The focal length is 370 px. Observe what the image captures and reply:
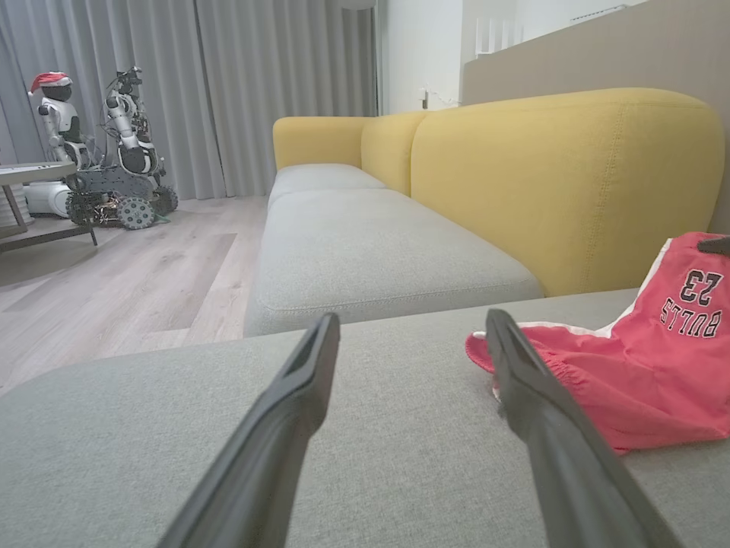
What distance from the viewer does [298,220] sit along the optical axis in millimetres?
1076

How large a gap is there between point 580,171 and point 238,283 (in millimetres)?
1376

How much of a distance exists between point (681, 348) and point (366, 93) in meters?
3.698

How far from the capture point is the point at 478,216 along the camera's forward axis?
3.396ft

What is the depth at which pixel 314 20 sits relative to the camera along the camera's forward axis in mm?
3285

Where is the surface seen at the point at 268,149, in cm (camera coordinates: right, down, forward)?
(-87.9, -113.9, 357.7)

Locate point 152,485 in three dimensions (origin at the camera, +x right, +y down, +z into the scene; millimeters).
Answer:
(-148, 147, 265)

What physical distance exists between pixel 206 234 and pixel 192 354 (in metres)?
2.142

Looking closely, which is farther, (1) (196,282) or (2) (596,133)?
(1) (196,282)

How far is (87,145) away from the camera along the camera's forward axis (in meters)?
3.194

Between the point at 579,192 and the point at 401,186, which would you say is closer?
the point at 579,192

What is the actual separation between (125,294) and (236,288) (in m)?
0.429

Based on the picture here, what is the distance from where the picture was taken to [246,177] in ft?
11.908

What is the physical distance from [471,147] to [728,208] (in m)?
0.629

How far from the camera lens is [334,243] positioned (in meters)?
0.830

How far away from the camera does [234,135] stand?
11.466 feet

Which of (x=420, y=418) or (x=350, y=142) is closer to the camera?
(x=420, y=418)

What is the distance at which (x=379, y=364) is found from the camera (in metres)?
0.378

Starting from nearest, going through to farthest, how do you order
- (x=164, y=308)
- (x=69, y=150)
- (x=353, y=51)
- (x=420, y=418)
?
(x=420, y=418)
(x=164, y=308)
(x=69, y=150)
(x=353, y=51)

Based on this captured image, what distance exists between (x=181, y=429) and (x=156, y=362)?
0.144m

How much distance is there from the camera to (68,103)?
3002 millimetres

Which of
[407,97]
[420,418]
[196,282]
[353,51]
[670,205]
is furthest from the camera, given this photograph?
[353,51]

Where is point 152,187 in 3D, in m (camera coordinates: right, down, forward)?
(-1.485, -0.605, 2.797)
